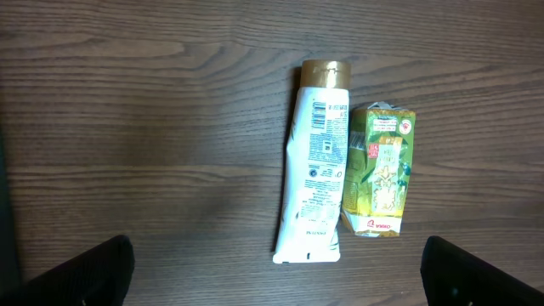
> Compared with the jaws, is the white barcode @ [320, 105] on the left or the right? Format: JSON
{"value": "right"}
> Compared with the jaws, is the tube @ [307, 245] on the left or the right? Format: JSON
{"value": "right"}
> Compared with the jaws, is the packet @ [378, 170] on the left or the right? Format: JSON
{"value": "right"}
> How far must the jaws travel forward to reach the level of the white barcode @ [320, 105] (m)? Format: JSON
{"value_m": 0.181}
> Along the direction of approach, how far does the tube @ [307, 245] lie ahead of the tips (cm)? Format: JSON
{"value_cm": 14.5}
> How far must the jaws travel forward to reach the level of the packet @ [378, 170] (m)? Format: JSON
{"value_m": 0.157}
